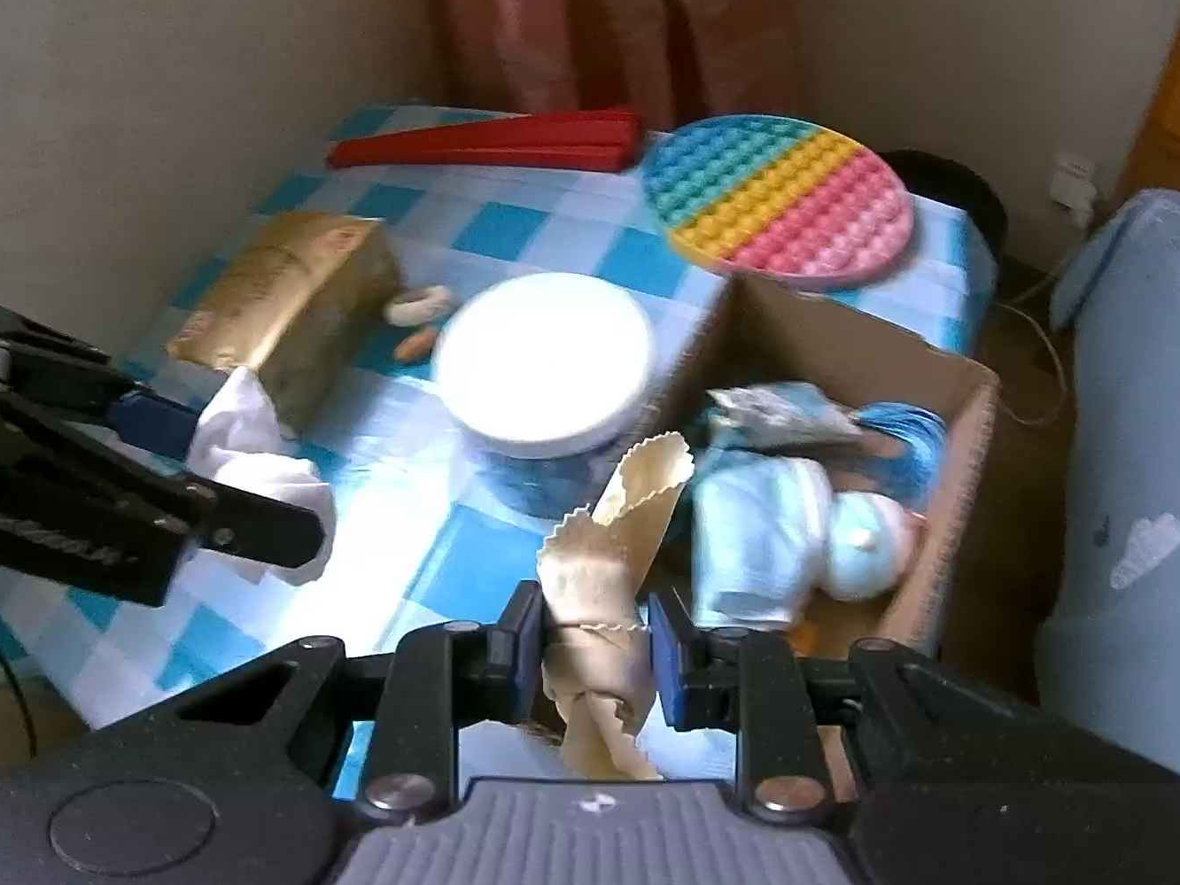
**Give three numbers, x, y, z, in meters: the position of the white jar lid relative to the camera, with axes x right, y down, z forward.**
-0.024, -0.036, 0.276

**The camera defines the axes x right, y down, z forward. What's the position of the gold tissue pack relative to it in meters?**
-0.164, -0.078, 0.325

